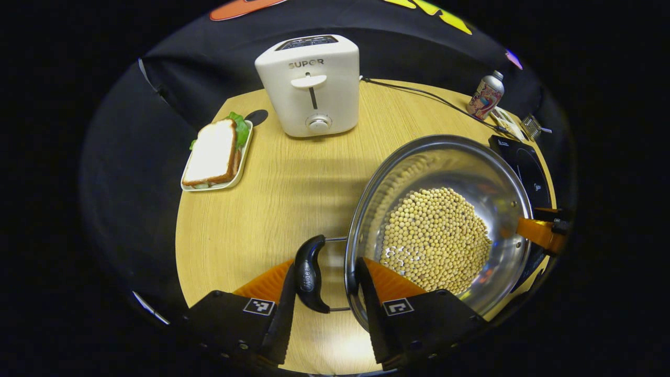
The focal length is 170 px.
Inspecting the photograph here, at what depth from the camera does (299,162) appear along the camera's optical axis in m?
0.228

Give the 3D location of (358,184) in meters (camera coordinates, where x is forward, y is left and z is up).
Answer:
(0.212, -0.030, 0.010)

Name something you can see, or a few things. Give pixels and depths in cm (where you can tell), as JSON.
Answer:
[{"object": "steel pot", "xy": [471, 167], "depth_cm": 16.0}, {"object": "white toaster", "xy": [309, 83], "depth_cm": 13.9}, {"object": "printed bottle", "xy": [487, 95]}, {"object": "black induction cooktop", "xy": [523, 163]}, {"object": "sandwich plate", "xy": [214, 154], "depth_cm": 19.8}]

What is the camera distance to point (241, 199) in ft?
0.685

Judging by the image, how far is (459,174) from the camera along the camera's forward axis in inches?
6.86

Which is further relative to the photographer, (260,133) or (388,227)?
(260,133)

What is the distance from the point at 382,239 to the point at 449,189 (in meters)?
0.120

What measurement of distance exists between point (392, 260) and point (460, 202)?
0.129 m

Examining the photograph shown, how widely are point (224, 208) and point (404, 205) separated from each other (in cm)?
24.2

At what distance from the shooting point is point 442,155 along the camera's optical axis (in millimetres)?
155

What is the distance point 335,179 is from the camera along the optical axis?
215 millimetres

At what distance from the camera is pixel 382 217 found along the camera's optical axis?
0.175 meters

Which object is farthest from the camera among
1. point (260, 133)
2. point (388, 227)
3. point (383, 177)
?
point (260, 133)

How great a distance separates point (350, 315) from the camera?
144mm

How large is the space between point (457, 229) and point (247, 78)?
560mm

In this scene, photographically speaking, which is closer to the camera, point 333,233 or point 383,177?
point 383,177

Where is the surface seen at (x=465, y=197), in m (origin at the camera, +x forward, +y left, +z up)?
(0.181, -0.182, -0.010)

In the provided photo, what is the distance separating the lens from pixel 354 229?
0.121 m
